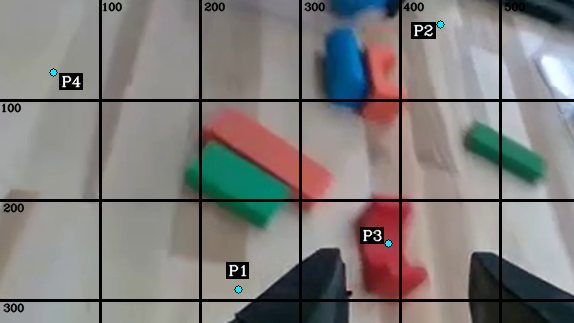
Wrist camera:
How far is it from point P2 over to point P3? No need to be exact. 31 cm
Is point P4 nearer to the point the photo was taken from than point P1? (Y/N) N
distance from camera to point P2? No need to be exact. 57 cm
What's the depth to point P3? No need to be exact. 36 cm
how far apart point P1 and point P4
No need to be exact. 19 cm
